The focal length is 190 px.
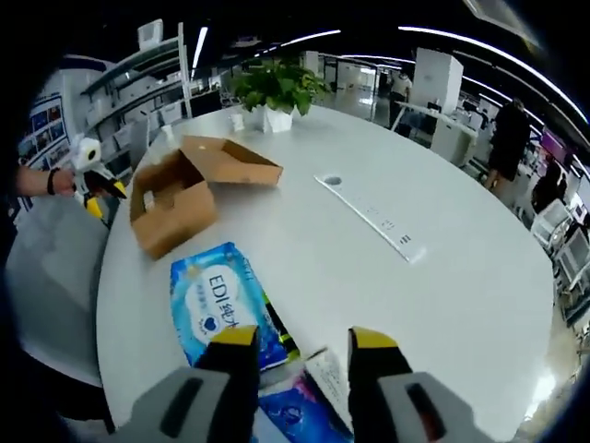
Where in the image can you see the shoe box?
(180, 198)

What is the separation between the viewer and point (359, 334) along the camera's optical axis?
10.0 centimetres

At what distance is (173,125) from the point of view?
1.542m

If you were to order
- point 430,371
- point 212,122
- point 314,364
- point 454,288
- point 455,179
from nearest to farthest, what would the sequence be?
point 314,364, point 430,371, point 454,288, point 455,179, point 212,122

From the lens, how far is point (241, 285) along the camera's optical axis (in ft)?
0.715

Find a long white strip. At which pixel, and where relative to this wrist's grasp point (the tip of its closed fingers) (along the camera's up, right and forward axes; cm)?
(374, 216), offset (9.5, 12.4, 22.5)

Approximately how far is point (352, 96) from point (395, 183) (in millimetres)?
6124

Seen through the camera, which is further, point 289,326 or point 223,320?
point 289,326

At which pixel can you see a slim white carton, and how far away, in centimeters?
(327, 378), 12.9 centimeters

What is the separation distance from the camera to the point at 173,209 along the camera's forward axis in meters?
0.262

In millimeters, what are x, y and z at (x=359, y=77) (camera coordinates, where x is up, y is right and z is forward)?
(4798, 1651, 4162)

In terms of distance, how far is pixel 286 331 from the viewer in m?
0.210

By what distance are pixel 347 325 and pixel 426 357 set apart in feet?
0.395

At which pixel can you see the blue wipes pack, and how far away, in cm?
(220, 309), 19.2 cm

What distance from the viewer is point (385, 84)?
404.4 cm

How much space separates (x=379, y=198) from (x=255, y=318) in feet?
1.111

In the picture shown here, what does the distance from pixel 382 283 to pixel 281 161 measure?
16.07 inches

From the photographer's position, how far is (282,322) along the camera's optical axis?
22.2 cm

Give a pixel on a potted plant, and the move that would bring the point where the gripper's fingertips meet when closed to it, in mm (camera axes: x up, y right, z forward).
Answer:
(271, 92), offset (559, -124, 404)

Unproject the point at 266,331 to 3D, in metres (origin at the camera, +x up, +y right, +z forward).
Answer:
(-0.097, -0.038, 0.182)

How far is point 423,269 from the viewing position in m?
0.269

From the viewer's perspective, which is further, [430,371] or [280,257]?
[280,257]

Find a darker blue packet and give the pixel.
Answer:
(299, 415)
